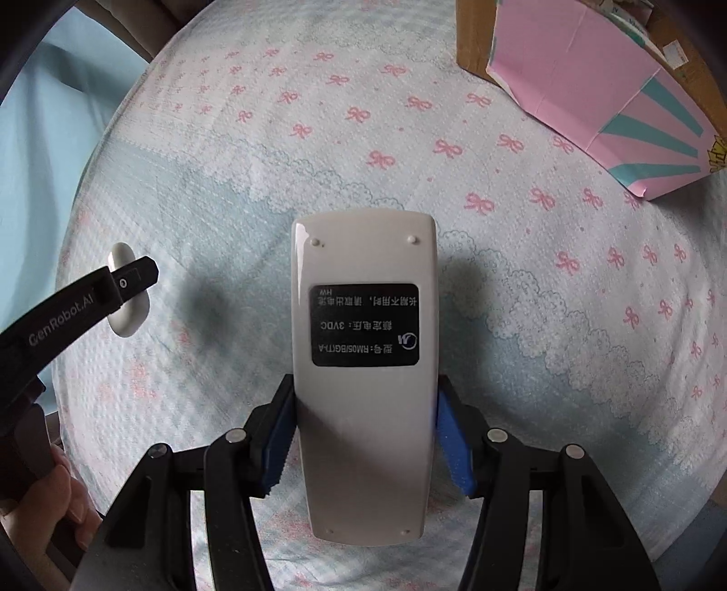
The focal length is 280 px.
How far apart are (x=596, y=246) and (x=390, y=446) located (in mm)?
159

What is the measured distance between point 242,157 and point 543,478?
245 mm

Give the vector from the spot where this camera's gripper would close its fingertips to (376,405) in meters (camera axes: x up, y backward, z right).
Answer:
(0.001, 0.029, 0.004)

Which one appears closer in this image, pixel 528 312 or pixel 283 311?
pixel 528 312

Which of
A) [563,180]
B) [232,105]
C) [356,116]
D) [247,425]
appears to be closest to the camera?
[247,425]

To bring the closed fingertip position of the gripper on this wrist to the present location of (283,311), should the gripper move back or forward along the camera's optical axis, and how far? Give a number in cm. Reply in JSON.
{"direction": "forward", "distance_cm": 3.6}

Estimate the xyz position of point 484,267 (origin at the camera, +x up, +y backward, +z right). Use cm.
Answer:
(2.3, -13.9, 6.5)

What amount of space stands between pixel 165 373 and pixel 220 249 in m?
0.123

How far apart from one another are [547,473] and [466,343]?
0.288 feet

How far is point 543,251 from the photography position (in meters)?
0.130

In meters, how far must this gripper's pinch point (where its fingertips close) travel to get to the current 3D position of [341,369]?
0.033

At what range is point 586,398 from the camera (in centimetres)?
12.4

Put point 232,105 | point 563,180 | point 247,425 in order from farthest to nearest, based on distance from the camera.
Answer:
point 232,105 → point 563,180 → point 247,425

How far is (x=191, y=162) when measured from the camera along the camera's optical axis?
18.3 centimetres

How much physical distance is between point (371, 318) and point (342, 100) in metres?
0.156

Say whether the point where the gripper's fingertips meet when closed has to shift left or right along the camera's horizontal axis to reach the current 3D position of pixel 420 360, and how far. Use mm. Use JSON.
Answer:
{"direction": "right", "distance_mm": 19}

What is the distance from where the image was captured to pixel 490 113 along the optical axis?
13.0 cm

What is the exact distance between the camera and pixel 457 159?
0.139 metres

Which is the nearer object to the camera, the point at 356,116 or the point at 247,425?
the point at 247,425

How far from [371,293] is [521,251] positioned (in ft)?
0.308

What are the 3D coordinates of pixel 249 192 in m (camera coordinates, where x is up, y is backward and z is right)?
(0.082, -0.169, -0.079)

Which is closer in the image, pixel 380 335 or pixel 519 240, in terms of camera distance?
pixel 380 335

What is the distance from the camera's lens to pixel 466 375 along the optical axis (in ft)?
0.468

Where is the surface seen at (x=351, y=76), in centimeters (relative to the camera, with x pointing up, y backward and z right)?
(16.9, -14.9, -0.9)

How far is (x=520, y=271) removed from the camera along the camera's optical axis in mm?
134

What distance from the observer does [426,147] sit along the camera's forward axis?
5.59 inches

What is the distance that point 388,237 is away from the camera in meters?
0.100
